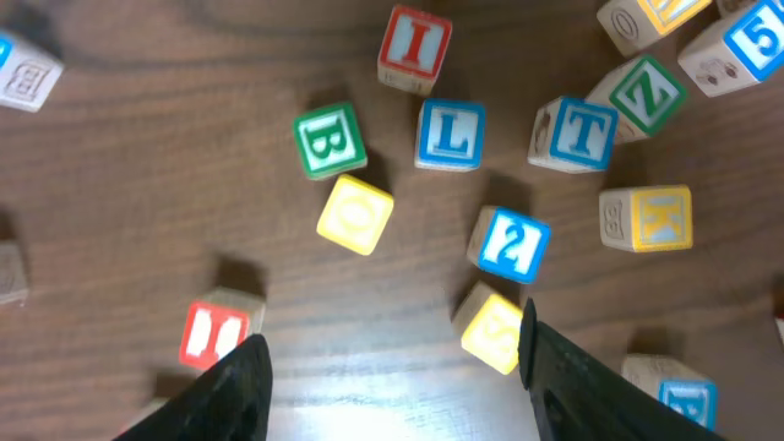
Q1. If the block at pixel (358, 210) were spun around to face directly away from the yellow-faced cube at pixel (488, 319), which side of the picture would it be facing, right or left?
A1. left

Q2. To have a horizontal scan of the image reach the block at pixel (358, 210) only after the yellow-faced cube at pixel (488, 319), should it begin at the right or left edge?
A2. right

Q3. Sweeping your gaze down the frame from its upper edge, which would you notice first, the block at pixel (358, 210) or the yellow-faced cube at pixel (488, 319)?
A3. the block

